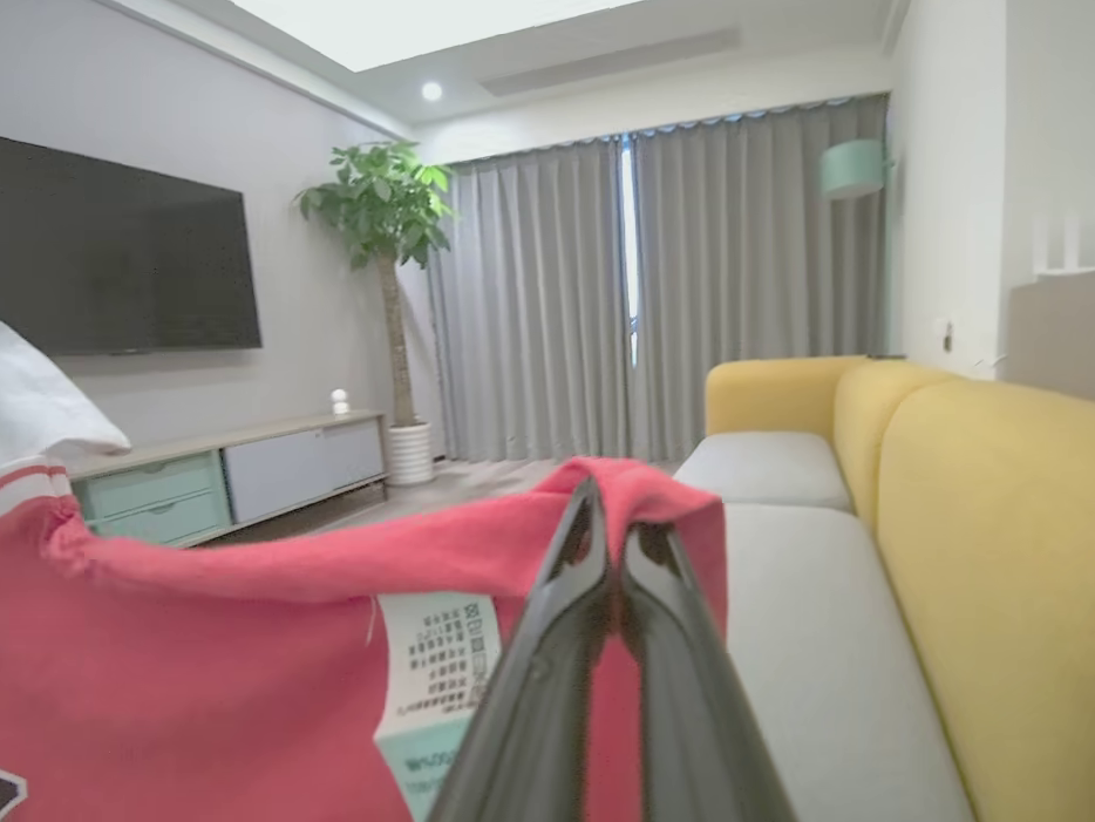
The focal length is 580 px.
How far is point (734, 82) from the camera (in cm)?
319.5
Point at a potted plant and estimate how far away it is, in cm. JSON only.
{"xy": [388, 212], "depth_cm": 310.1}
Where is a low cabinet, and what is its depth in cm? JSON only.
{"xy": [235, 481], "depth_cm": 226.4}
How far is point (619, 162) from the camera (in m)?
3.517
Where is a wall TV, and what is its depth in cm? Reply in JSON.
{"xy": [72, 248], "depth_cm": 194.5}
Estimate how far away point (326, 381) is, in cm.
312.8
